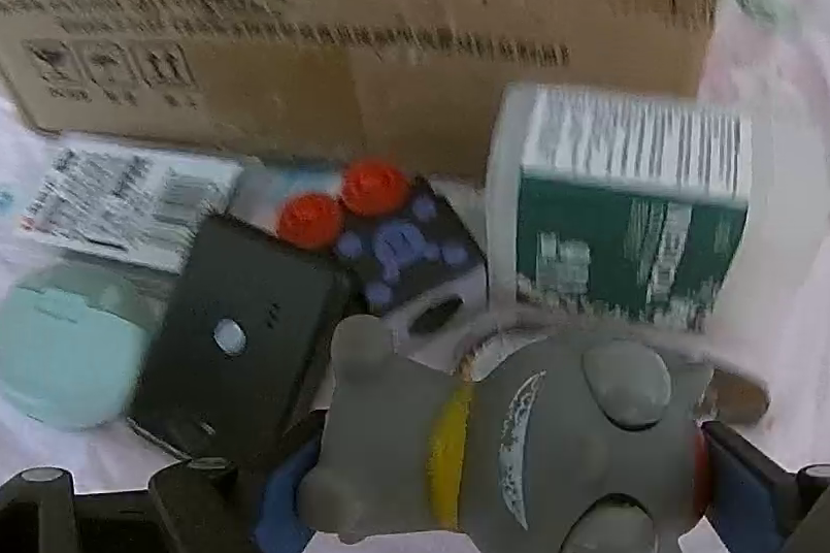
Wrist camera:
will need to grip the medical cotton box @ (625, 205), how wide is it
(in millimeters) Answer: 82 mm
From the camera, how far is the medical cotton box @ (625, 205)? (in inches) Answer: 7.0 in
